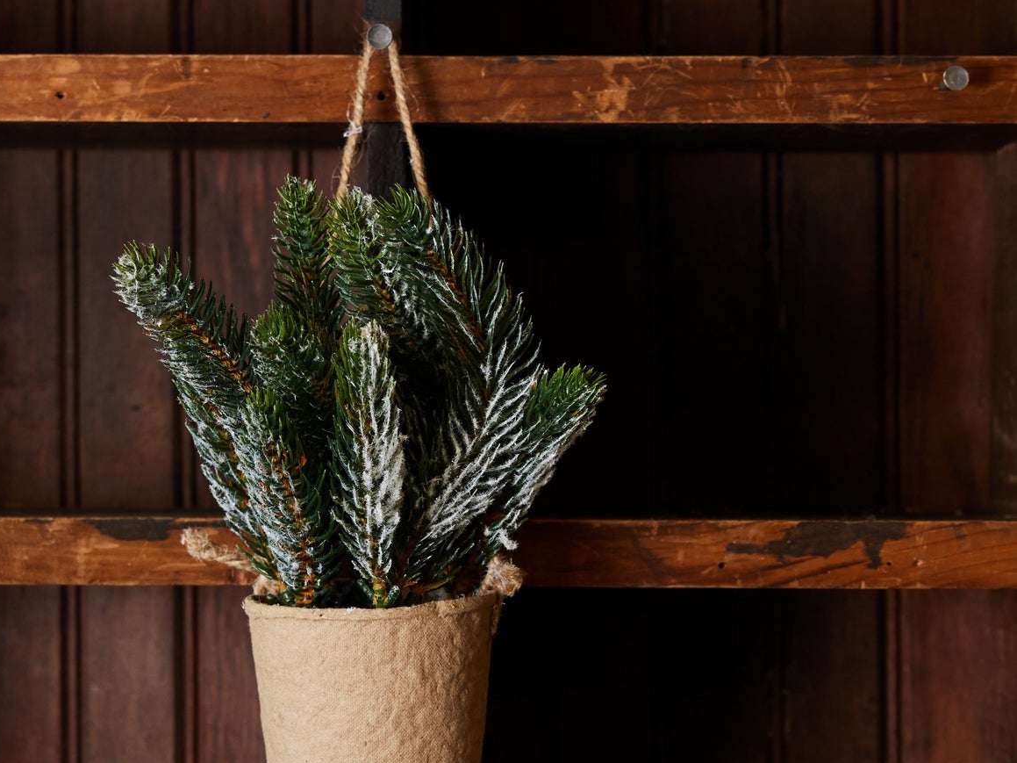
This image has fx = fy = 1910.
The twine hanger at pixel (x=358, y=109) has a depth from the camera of 63.7 cm.
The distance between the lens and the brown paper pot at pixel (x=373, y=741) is 59.3 cm.
